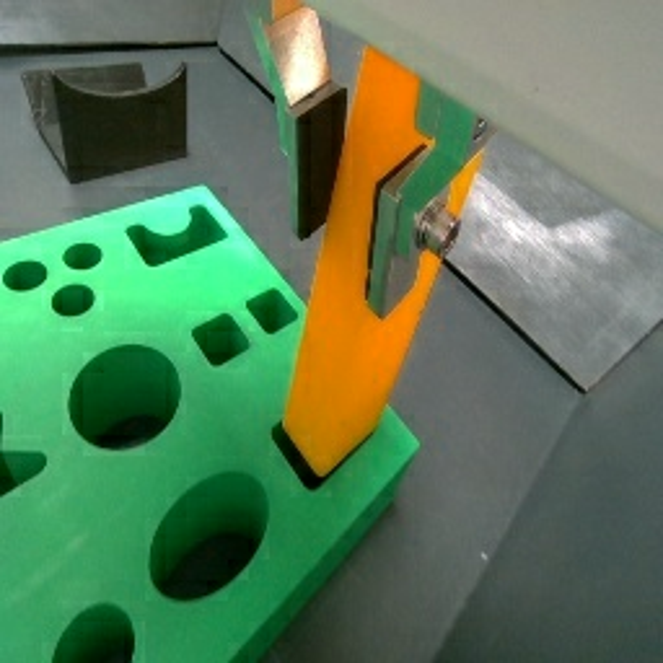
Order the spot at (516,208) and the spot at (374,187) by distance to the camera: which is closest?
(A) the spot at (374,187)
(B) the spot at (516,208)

(A)

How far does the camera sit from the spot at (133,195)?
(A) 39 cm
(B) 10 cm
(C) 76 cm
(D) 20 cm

(A)

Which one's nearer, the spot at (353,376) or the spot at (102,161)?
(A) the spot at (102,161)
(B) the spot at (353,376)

(B)

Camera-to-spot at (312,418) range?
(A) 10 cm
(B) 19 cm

(B)

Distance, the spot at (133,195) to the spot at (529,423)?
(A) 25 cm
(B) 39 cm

(B)

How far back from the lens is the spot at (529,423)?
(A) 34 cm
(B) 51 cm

(A)

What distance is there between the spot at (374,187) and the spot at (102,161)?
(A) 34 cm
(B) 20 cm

(A)

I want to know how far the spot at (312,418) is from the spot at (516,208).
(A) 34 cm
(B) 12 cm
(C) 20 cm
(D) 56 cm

(A)

